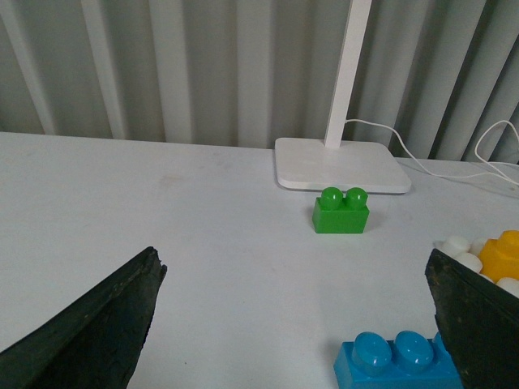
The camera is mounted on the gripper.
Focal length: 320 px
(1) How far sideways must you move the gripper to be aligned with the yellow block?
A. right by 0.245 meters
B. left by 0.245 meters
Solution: A
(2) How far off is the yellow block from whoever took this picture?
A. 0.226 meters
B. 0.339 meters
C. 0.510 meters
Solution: B
